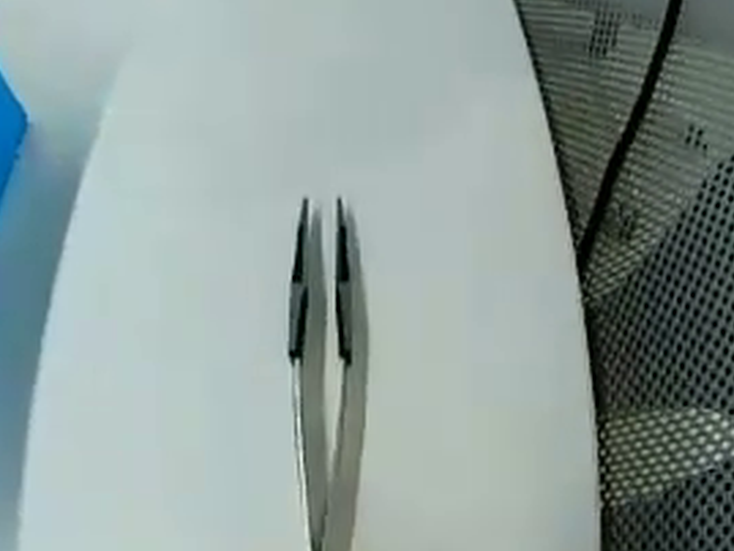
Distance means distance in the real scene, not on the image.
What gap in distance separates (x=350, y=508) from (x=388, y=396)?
29mm

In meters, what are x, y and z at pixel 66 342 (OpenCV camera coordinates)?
(-0.085, 0.018, 0.146)

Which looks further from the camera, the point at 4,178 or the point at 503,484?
the point at 4,178

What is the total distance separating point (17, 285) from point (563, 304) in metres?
0.161

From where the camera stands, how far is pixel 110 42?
19.8 centimetres

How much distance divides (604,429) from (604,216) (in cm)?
6.9

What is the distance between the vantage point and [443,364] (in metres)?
0.145

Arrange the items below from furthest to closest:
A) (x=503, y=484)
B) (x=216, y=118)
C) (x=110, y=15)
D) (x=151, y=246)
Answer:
(x=110, y=15), (x=216, y=118), (x=151, y=246), (x=503, y=484)

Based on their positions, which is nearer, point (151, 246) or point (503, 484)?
point (503, 484)

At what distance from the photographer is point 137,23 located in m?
0.202

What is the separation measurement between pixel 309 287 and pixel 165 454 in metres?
0.058

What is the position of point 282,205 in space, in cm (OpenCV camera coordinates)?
(-2.4, -2.0, 16.4)

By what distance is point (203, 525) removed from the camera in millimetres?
127

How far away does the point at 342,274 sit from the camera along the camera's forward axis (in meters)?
0.154

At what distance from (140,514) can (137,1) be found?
19.9 cm

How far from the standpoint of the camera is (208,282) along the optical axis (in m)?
0.154

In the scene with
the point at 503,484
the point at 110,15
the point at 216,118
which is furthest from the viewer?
the point at 110,15

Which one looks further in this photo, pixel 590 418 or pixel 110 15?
pixel 110 15

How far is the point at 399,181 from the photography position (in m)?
0.168

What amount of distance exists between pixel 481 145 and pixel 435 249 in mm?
41

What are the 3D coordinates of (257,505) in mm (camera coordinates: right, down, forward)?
(-26, 56, 129)

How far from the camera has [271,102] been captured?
0.596ft

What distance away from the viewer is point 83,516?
0.126 m
